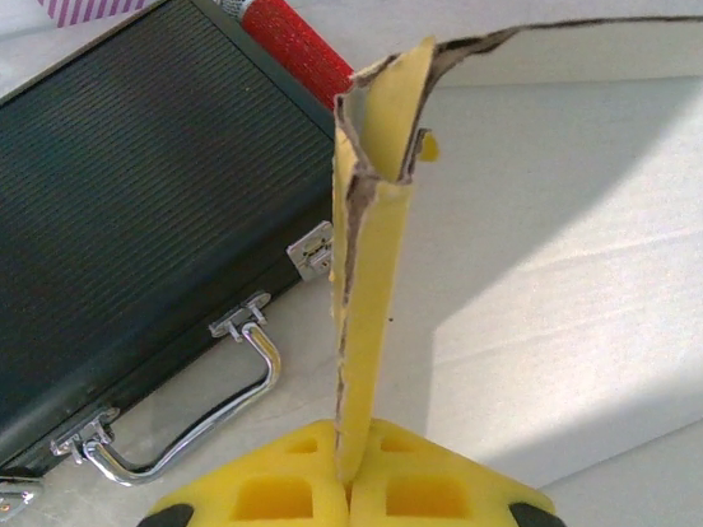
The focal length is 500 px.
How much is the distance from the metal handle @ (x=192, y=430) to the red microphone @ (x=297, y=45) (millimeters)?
~238 mm
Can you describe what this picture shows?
A yellow gripper holds a folded piece of yellow cardboard above a pale surface, with a black case and a red glittery object nearby.
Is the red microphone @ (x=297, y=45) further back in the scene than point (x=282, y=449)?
Yes
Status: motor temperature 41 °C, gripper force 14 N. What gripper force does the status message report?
The reported gripper force is 14 N.
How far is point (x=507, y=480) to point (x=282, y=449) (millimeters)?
~34 mm
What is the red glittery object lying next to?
The black case
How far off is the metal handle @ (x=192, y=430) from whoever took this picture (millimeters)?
~256 mm
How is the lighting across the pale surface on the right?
Bright, with distinct shadows
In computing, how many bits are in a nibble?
Four bits
